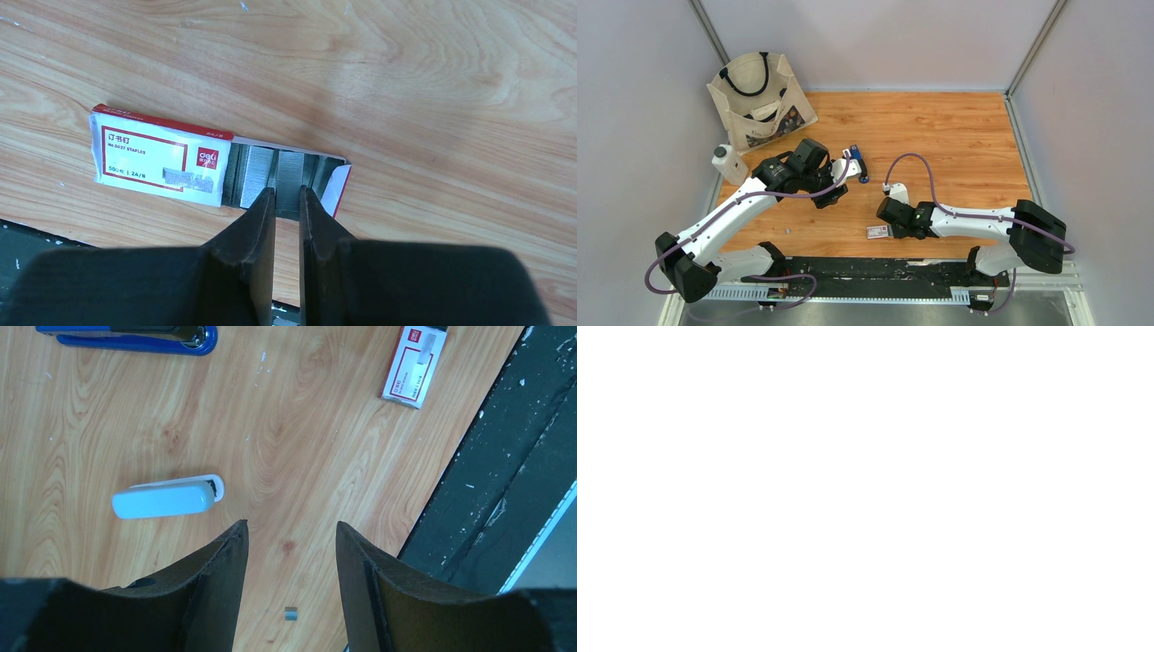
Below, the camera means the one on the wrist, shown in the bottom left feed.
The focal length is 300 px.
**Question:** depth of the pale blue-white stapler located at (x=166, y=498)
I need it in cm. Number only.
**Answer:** 27.1

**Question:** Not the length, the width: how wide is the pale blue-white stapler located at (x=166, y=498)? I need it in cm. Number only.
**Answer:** 3.4

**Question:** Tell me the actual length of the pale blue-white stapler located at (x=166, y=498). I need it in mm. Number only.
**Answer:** 108

